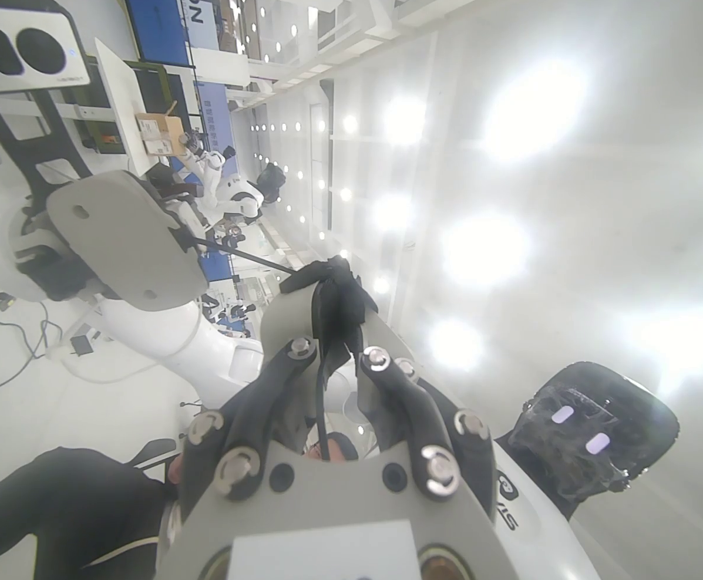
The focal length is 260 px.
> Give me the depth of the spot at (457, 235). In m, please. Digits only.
4.624
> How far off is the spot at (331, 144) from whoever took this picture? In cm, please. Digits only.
625.1
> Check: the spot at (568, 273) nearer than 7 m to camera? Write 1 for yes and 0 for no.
1
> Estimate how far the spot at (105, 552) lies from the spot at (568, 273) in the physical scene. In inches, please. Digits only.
188.0
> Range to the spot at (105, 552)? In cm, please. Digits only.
62.8
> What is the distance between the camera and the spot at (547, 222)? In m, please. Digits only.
3.720
